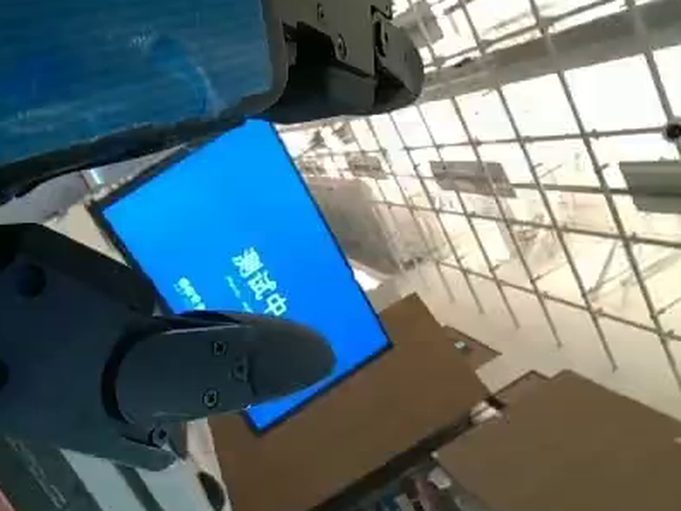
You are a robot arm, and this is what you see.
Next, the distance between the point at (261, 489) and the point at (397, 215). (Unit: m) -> 3.10
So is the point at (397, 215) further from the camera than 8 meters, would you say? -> No.
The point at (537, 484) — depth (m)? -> 3.08
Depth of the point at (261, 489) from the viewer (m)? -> 3.39
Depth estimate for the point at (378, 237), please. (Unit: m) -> 5.88
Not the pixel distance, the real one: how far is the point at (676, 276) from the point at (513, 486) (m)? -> 1.59
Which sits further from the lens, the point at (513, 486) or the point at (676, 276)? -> point at (676, 276)
